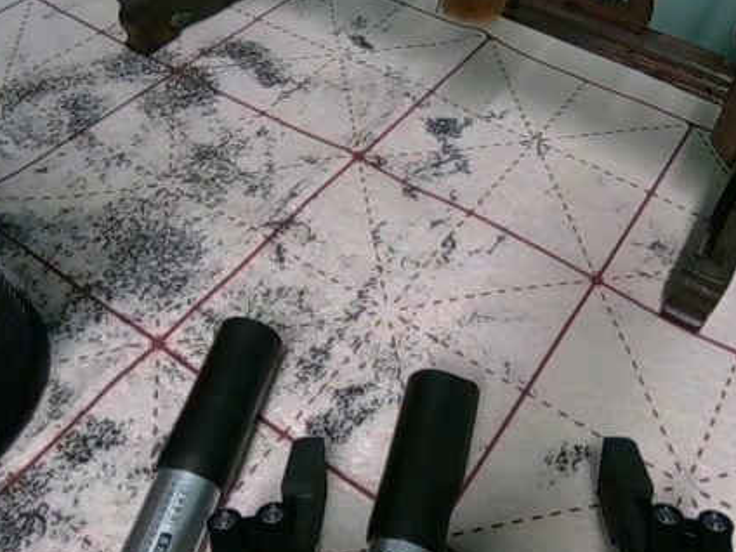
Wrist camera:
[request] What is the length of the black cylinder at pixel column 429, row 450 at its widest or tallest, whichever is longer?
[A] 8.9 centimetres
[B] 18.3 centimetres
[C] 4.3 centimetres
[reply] [C] 4.3 centimetres
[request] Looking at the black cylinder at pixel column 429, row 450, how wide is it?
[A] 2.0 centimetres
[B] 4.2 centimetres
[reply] [A] 2.0 centimetres
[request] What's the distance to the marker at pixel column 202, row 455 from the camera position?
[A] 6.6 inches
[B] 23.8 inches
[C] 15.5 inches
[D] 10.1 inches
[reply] [A] 6.6 inches
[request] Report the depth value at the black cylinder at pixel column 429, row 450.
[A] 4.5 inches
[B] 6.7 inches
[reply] [B] 6.7 inches
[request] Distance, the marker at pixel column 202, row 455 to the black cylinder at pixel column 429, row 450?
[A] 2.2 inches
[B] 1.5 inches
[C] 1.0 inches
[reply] [A] 2.2 inches
